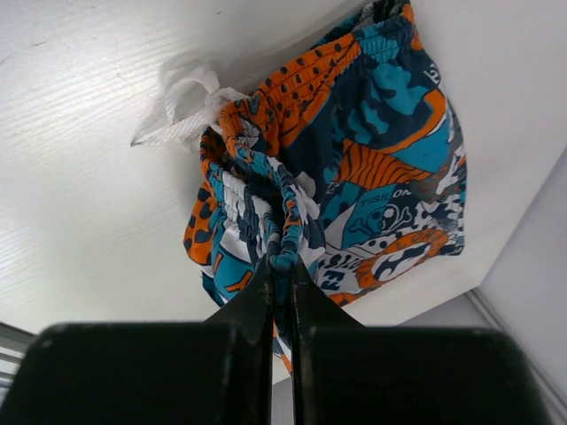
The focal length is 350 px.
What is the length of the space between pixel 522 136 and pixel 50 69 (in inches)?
20.00

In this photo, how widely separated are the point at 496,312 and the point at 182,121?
987 mm

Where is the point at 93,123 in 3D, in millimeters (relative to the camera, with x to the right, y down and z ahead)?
(-125, -62, 235)

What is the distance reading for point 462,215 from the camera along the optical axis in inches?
20.46

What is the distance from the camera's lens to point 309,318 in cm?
7.9

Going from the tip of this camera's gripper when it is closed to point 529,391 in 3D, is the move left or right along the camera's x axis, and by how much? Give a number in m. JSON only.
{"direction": "right", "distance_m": 0.025}

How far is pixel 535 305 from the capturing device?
29.58 inches

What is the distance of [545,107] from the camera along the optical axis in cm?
41.4

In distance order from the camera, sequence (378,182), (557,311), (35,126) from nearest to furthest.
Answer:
(35,126), (378,182), (557,311)

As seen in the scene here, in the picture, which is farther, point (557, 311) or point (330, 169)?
point (557, 311)

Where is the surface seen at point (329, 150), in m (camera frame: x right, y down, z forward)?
(0.044, -0.058, 0.313)

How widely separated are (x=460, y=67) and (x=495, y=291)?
76.1 cm

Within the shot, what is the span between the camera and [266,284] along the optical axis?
0.104 metres

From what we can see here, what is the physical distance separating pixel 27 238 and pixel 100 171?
0.090 metres

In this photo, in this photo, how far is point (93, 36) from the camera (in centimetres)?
19.9

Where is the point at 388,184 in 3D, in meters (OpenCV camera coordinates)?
(0.128, -0.036, 0.413)

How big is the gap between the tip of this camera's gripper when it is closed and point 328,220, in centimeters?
27.7

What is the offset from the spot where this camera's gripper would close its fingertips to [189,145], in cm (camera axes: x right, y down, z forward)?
(-6.8, -7.1, 12.1)

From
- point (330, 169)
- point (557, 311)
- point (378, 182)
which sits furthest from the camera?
point (557, 311)

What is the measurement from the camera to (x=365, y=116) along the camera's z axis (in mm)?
289

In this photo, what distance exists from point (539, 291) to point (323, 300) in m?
0.833

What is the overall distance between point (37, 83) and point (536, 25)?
405 mm

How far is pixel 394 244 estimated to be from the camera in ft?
1.697

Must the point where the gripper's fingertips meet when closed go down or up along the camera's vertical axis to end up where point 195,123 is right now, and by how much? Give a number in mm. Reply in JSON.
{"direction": "up", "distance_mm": 81}

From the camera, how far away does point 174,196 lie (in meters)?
0.306

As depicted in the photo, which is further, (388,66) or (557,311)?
(557,311)

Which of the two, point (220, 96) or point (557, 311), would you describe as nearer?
point (220, 96)
